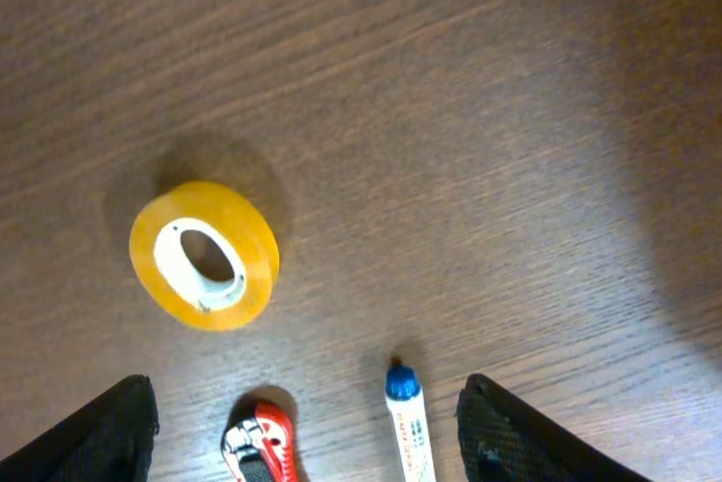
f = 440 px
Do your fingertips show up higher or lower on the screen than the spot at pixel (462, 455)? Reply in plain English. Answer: In the picture, the fingertips appear higher than the spot at pixel (462, 455).
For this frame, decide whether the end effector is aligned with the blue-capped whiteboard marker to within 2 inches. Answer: No.
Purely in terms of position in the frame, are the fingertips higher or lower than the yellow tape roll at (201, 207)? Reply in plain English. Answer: The fingertips are lower in the frame.
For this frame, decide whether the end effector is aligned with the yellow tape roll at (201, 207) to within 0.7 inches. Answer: No.
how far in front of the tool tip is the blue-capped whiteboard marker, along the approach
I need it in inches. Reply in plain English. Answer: 2.5 inches ahead.
